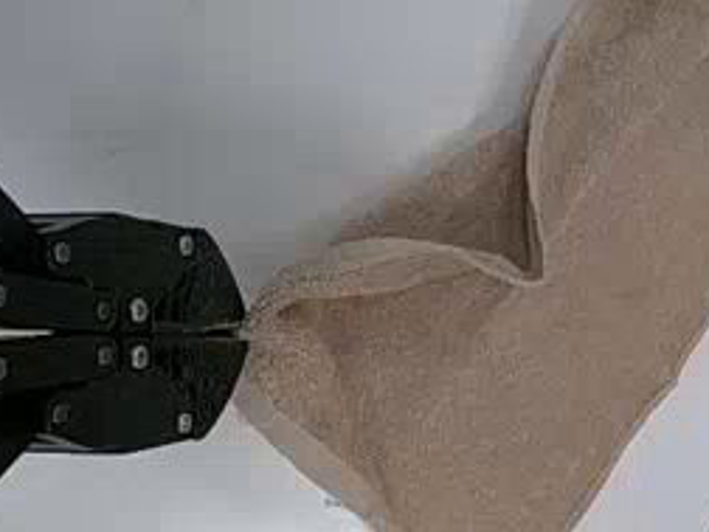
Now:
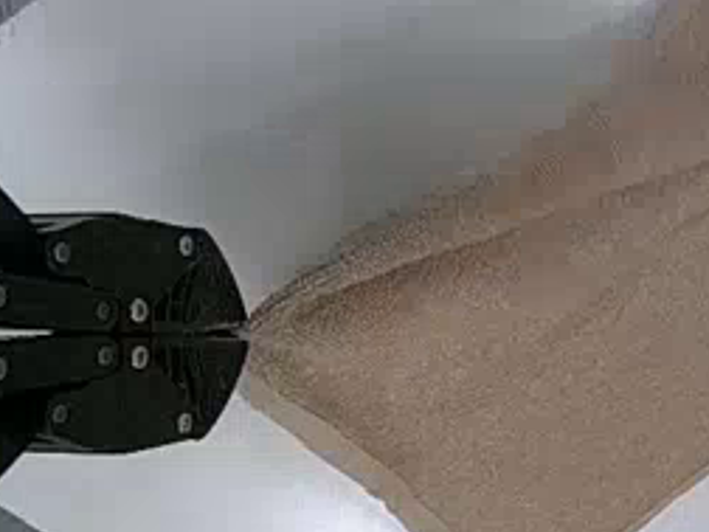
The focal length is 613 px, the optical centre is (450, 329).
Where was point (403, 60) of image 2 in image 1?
[202, 31]
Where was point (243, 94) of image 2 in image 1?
[24, 88]
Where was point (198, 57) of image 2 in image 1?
out of view
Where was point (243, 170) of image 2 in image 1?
[45, 173]
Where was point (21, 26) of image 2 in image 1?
out of view
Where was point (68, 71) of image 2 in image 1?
out of view
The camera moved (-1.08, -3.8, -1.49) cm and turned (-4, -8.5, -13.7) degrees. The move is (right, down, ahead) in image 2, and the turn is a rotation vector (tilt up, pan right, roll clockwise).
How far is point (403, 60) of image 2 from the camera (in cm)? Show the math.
Same point in image 1: (202, 31)
Lens distortion: small
With the camera's turn undone = (202, 31) rotated by (4, 8.5, 13.7) degrees = (375, -51)
Disparity in y = -51 - 60 = -111 px
Pixels from centre = -51 - 329 = -380 px
Depth = (focal length · move down - pixels from centre · move ahead) / disparity = (613 · (-3.8) - (-380) · (-1.49)) / (-111) = (-2329.4 - 566.2) / (-111) = -2895.6 / (-111) = 26.1 cm
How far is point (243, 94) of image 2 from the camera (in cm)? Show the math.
Same point in image 1: (24, 88)
Lens distortion: small
With the camera's turn undone = (24, 88) rotated by (4, 8.5, 13.7) degrees = (203, -22)
Disparity in y = -22 - 94 = -116 px
Pixels from centre = -22 - 329 = -351 px
Depth = (focal length · move down - pixels from centre · move ahead) / disparity = (613 · (-3.8) - (-351) · (-1.49)) / (-116) = (-2329.4 - 522.99) / (-116) = -2852.39 / (-116) = 24.6 cm
